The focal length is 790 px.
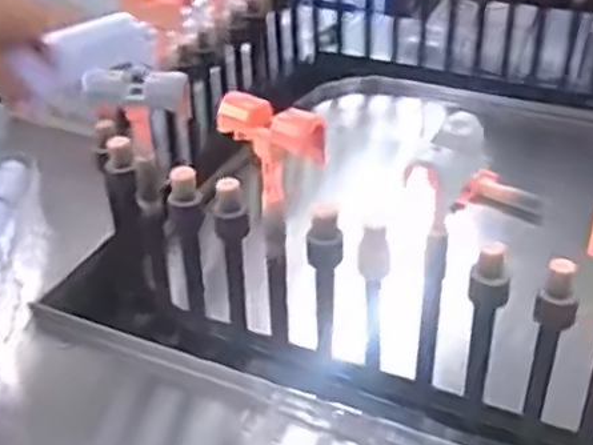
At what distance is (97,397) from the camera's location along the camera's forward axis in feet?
2.099

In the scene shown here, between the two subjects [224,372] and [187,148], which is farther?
[187,148]

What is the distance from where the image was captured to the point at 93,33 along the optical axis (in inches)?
25.24

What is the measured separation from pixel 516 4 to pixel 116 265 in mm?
622

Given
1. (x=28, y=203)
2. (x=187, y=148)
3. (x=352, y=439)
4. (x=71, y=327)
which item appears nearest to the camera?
(x=352, y=439)

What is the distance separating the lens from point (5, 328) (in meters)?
0.692

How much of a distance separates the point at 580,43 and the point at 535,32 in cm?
5.8

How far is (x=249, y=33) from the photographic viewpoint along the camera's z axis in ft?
3.064

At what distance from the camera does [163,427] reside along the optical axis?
61.0cm

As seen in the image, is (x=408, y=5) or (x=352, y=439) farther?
(x=408, y=5)

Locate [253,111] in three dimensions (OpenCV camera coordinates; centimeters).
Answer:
(-2.7, -7.1, 50.3)

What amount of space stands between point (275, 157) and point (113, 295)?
0.282 meters

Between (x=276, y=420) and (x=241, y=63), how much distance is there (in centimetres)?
48.1

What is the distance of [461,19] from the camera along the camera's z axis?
1.054 meters

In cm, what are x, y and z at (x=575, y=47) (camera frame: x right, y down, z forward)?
(35.6, -22.4, 100.8)

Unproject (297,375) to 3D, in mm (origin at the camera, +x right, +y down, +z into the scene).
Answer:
(1, 118, 615)

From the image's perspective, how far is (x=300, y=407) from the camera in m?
0.609

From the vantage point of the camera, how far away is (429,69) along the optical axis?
1099mm

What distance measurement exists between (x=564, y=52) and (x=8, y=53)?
0.705 m

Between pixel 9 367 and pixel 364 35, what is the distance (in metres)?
0.670

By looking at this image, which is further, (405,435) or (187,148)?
(187,148)

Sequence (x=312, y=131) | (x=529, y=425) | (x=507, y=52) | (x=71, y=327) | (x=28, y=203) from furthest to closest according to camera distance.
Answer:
1. (x=507, y=52)
2. (x=28, y=203)
3. (x=71, y=327)
4. (x=529, y=425)
5. (x=312, y=131)

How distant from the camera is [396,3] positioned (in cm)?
108.6
